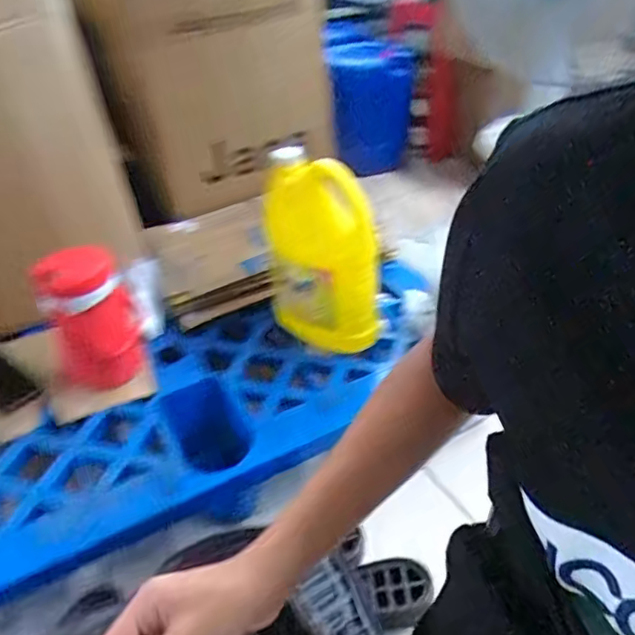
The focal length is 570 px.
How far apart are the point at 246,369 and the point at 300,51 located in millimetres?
697

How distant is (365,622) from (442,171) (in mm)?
1419

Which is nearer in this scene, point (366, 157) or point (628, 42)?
point (628, 42)

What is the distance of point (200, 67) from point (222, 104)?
16.4 centimetres

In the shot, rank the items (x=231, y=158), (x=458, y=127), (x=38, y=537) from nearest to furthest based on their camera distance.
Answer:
(x=38, y=537)
(x=231, y=158)
(x=458, y=127)

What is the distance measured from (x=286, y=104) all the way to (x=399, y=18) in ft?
1.354

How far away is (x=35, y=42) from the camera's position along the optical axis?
0.842 meters

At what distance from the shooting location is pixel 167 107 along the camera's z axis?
3.687 feet

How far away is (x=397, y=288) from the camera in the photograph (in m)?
1.061

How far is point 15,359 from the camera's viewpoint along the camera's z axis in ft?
3.226

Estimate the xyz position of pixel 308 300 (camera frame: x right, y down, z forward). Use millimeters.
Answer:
(-13, -27, 899)

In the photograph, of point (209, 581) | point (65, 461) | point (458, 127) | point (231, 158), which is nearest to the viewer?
point (209, 581)

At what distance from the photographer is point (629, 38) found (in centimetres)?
115.9

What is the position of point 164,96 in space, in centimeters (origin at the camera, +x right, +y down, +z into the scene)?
(-29.0, -41.9, 108.7)

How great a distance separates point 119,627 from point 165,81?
0.925 m

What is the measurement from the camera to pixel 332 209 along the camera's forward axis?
84.1 cm

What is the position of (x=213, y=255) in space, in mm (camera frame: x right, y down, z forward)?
(-197, -117, 1086)

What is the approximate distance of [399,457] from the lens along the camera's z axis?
0.468m

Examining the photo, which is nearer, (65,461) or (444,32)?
(65,461)

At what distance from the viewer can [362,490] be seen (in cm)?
45.4

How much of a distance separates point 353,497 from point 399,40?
1.382m

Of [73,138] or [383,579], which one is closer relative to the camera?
[383,579]

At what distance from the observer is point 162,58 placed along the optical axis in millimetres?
967
